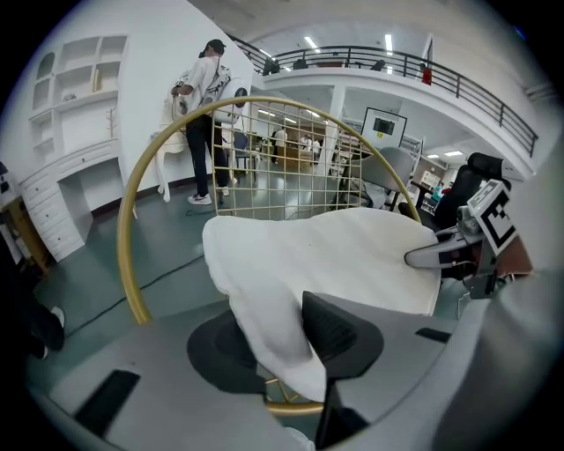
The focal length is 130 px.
Find the distance between the spot at column 368, row 191 and the camera. Answer in millimeters. No need to be exact. Leave out the unit.
895
Give the range difference of the spot at column 209, row 188 relative to the spot at column 196, row 207. Answer in millimeters. No need to be exact. Leave out the unit.
454
Compute the norm of the vector from the spot at column 161, row 203 to the spot at column 209, row 188. Answer in millimeters. No need to be exact. Leave out the unit.
648
